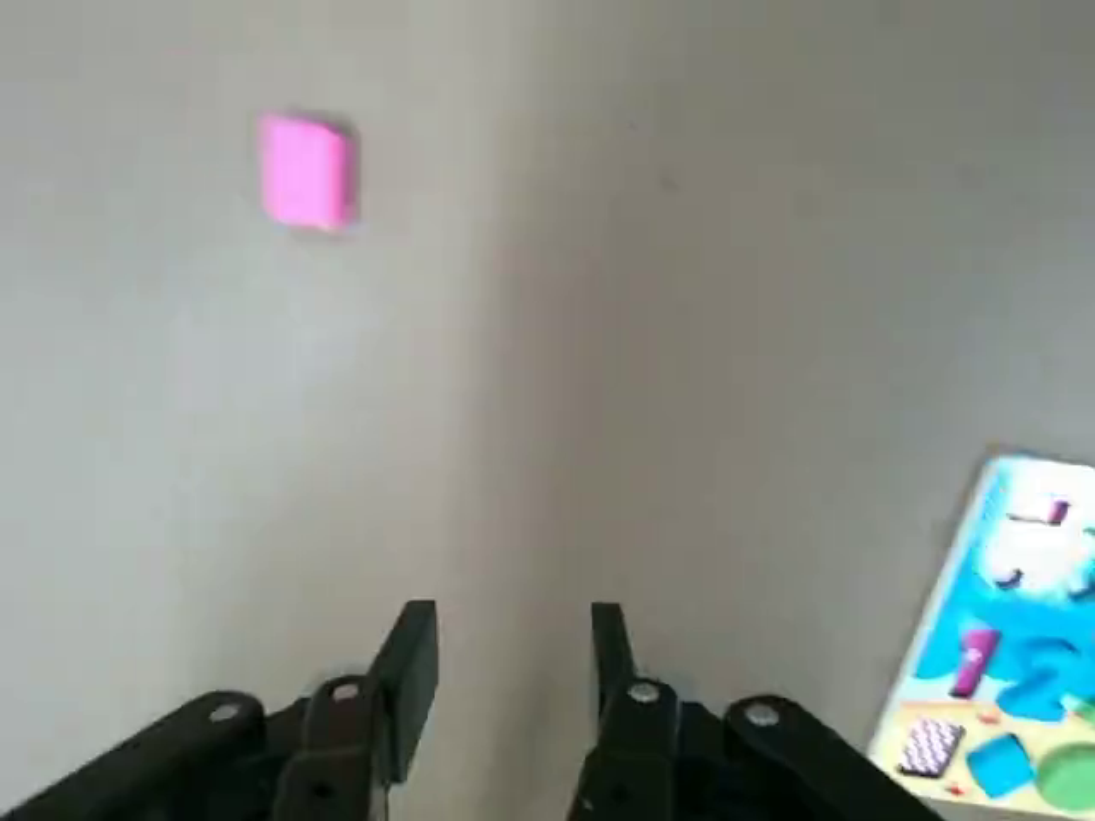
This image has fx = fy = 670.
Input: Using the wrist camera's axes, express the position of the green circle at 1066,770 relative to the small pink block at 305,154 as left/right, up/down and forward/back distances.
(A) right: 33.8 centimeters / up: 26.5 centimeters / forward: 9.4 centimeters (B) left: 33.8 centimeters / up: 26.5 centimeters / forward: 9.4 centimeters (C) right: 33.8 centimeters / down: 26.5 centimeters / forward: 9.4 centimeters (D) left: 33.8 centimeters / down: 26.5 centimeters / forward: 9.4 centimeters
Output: C
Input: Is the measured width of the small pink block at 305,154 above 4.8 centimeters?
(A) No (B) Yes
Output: A
